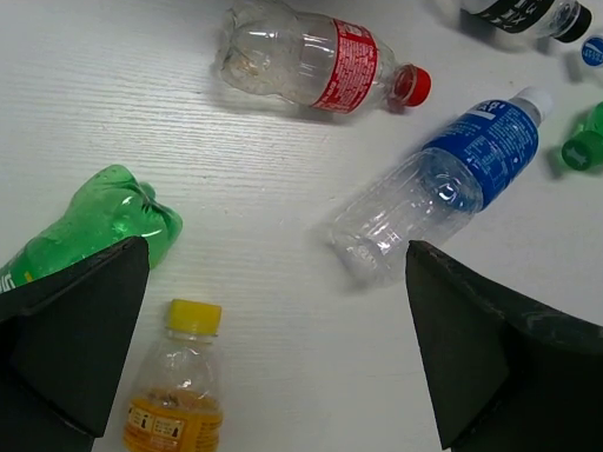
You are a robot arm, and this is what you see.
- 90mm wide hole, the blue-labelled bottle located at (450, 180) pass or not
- Yes
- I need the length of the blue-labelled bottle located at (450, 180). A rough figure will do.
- Approx. 211mm
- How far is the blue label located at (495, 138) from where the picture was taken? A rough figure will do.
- Approx. 327mm
